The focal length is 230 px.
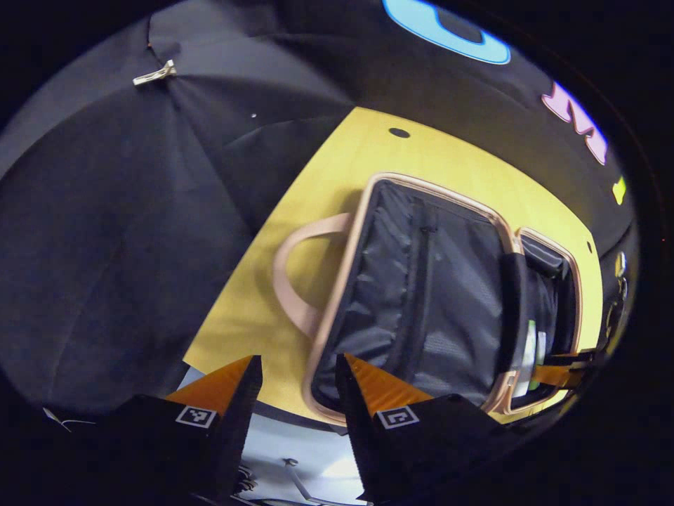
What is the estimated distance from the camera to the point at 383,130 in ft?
1.57

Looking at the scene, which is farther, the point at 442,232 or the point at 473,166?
the point at 473,166

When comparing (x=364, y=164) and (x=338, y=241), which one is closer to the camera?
(x=338, y=241)

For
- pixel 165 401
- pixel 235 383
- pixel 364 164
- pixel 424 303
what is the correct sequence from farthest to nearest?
pixel 364 164, pixel 424 303, pixel 235 383, pixel 165 401

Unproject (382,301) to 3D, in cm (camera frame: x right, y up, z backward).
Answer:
(4.6, -5.3, -21.2)

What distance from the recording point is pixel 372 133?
46.8cm

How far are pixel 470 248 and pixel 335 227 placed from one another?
0.600ft

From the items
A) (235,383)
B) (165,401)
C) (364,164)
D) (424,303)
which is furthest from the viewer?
(364,164)

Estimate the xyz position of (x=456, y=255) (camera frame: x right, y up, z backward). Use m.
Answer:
(0.151, -0.003, -0.255)

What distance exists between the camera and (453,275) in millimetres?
240

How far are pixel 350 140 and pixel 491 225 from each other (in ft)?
1.13

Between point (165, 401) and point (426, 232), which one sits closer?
point (165, 401)

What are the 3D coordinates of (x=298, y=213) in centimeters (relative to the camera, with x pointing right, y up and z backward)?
(-5.4, 6.3, -31.0)

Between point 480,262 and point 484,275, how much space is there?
0.067 feet

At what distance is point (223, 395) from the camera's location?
7.4cm

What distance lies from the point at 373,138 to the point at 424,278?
39.4 cm

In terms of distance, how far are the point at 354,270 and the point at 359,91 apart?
0.57m

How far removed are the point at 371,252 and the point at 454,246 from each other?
0.12m

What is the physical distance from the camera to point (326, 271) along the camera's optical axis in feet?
0.85

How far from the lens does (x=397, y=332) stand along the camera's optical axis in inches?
7.89

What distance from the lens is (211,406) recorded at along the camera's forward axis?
0.06 meters

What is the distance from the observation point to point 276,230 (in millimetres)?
289

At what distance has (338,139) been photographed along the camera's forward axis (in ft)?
1.43
